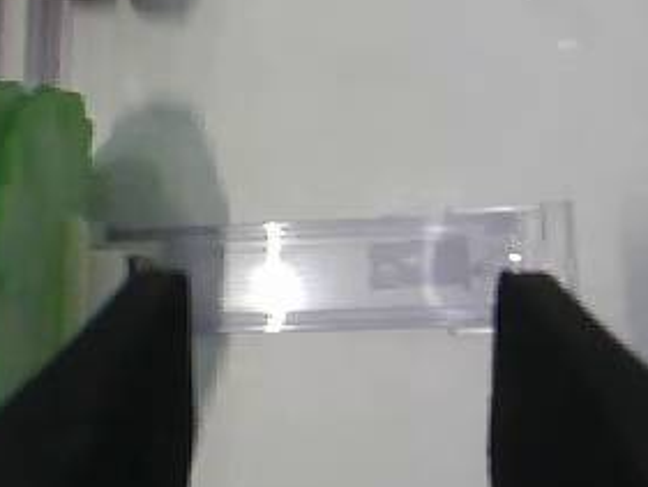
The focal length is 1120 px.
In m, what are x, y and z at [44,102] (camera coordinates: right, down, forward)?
(-0.077, -0.039, 0.308)

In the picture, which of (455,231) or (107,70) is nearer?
(455,231)

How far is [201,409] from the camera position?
36.3 centimetres

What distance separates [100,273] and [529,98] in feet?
0.458

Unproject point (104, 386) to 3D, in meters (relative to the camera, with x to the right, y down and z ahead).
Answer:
(-0.018, 0.011, 0.094)

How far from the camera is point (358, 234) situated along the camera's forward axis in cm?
35.5

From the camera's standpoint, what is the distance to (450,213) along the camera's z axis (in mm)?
349

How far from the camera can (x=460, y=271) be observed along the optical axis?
34.8 centimetres

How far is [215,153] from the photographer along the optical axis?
366mm

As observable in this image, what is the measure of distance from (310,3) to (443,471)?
0.152m

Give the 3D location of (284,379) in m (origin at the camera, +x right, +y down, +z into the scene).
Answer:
(-0.012, 0.042, 0.358)

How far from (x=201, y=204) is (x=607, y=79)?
0.441ft

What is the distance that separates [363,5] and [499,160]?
0.067 m

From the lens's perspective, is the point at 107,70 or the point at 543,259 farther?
the point at 107,70

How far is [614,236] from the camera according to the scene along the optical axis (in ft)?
1.111

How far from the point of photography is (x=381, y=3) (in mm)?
357

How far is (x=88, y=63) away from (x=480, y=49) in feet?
0.434

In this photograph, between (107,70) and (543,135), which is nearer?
(543,135)

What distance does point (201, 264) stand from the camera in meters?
0.364

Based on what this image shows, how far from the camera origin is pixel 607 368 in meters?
0.096

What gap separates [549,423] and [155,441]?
0.116 ft
